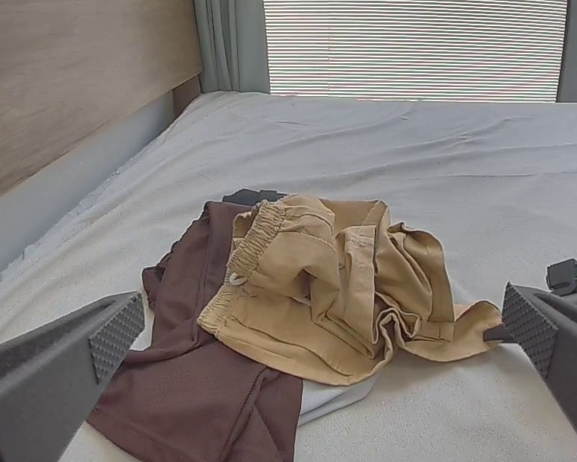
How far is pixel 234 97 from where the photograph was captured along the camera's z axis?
4.532 ft

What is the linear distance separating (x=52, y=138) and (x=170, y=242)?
314mm

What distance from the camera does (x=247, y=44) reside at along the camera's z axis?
1317 millimetres

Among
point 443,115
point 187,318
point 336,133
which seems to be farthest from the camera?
point 443,115

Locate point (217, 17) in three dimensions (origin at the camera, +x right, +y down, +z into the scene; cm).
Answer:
(-27.5, -76.2, 125.0)

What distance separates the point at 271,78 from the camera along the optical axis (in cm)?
148.2

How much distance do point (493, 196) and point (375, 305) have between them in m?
0.452

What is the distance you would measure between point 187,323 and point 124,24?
79.5cm

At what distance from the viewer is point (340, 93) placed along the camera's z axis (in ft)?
4.934

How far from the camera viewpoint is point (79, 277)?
0.560 meters

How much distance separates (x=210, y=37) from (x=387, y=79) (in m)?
0.736

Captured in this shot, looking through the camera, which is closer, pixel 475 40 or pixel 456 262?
pixel 456 262

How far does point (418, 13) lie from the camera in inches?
51.09

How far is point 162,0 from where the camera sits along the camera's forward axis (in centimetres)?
102.6

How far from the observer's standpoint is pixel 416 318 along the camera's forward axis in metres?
0.440

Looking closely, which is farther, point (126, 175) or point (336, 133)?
point (336, 133)

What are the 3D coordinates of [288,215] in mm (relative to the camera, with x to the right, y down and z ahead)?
(0, -18, 456)

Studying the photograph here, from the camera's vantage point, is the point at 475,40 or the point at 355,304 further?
the point at 475,40

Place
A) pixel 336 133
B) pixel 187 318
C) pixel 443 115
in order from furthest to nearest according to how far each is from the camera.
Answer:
1. pixel 443 115
2. pixel 336 133
3. pixel 187 318

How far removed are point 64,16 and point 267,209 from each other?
60.6cm

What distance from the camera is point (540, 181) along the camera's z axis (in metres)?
0.771

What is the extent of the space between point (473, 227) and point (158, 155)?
2.380 feet

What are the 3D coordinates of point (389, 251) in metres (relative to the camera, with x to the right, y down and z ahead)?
(0.120, 0.027, 0.465)
